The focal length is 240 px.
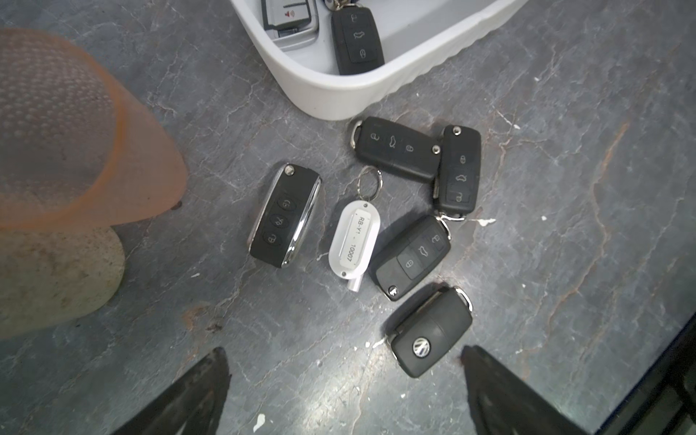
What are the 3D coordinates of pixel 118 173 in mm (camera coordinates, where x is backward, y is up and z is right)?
(-99, 18, -93)

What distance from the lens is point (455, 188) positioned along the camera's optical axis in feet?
0.60

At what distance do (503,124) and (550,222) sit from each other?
0.09 meters

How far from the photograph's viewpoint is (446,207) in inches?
7.24

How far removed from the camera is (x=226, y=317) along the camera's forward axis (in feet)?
0.56

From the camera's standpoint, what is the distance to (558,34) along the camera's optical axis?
227 mm

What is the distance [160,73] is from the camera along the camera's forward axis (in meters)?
0.18

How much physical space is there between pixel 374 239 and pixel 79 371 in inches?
8.19

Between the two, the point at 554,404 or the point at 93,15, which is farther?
the point at 554,404

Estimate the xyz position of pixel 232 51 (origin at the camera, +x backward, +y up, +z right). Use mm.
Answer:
(-185, 120, -85)

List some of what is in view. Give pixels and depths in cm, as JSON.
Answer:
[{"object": "white tag", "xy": [354, 232], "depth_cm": 17.5}, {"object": "chrome-edged car key", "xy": [283, 216], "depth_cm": 16.1}, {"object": "VW-badged car key", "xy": [432, 336], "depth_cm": 17.2}]

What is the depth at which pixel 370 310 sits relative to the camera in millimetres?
184

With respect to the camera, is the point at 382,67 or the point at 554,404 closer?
the point at 382,67

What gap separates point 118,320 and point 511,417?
21.8cm

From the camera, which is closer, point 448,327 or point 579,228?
point 448,327

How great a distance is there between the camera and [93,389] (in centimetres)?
15.6

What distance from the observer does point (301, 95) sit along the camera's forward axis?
5.82 inches

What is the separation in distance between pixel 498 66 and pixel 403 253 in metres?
0.18
